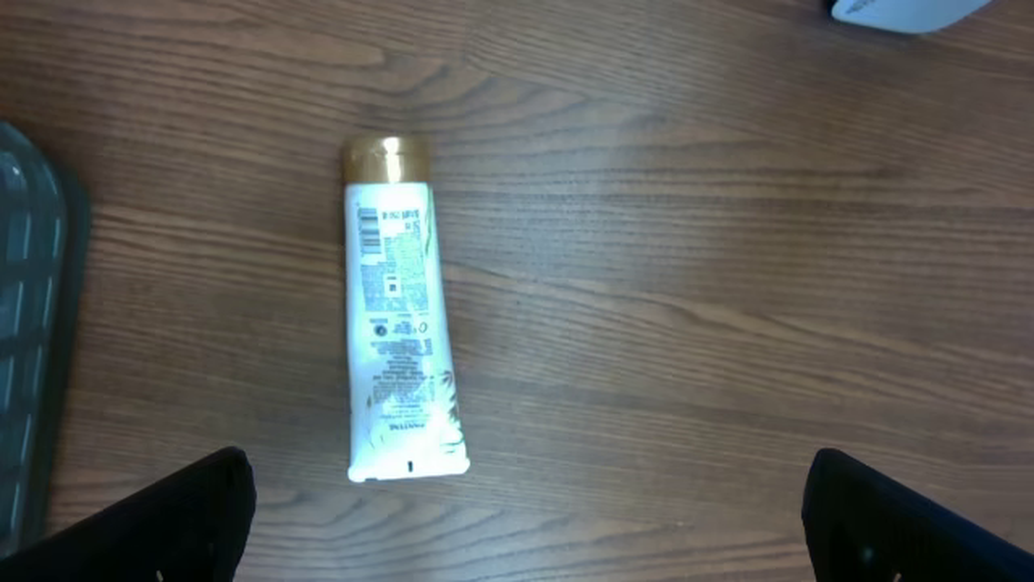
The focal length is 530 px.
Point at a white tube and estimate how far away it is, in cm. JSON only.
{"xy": [407, 435], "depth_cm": 32.6}
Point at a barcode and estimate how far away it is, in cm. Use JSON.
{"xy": [367, 212], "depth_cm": 29.0}
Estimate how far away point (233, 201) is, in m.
0.317
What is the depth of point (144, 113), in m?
0.305
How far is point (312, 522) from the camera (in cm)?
34.2
